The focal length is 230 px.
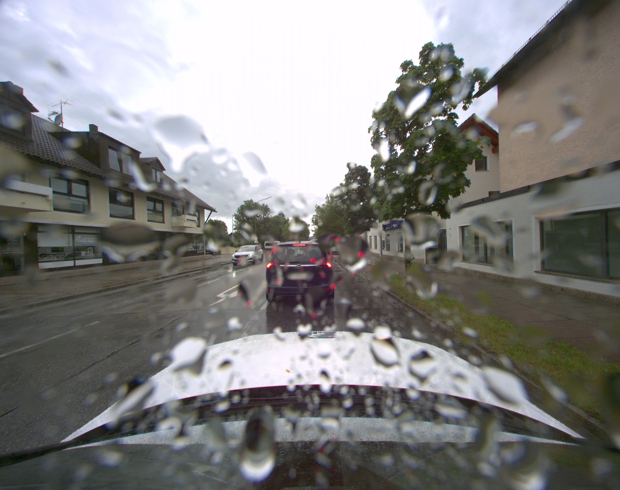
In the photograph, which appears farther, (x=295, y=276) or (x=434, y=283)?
(x=434, y=283)

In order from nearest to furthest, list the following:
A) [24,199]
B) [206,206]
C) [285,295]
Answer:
[285,295] < [24,199] < [206,206]

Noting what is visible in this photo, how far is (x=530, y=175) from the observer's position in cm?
1039

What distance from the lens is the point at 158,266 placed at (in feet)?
60.3

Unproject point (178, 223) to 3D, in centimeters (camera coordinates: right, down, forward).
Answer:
(-1346, -198, 2300)

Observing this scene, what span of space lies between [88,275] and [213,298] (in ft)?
38.9

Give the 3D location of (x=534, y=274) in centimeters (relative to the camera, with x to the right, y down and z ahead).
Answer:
(641, 88, 676)

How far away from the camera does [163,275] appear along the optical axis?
42.3ft

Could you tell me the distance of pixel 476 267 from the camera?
30.6ft

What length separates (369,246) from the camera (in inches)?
1242

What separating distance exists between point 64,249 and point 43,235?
382 cm

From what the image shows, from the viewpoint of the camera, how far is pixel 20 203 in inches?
415

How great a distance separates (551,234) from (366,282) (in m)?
7.65

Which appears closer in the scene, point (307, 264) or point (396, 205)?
point (307, 264)

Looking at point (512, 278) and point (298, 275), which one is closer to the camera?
point (298, 275)

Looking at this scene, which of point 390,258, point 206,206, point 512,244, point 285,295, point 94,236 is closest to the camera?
point 285,295

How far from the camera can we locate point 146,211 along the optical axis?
65.1 ft

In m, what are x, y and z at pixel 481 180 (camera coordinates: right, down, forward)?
(11.23, -4.15, 15.60)

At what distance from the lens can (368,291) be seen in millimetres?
7402

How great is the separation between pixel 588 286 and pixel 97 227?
23184mm

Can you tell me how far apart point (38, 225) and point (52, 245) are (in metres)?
1.47

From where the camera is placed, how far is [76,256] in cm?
1434

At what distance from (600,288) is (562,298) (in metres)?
0.67
